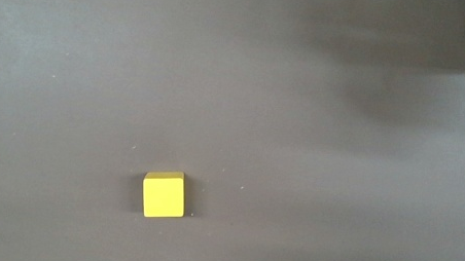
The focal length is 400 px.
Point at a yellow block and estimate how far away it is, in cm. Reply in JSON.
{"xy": [162, 185], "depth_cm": 49.8}
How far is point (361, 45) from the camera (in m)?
0.513
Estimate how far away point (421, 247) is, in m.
0.551
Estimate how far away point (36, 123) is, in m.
0.539
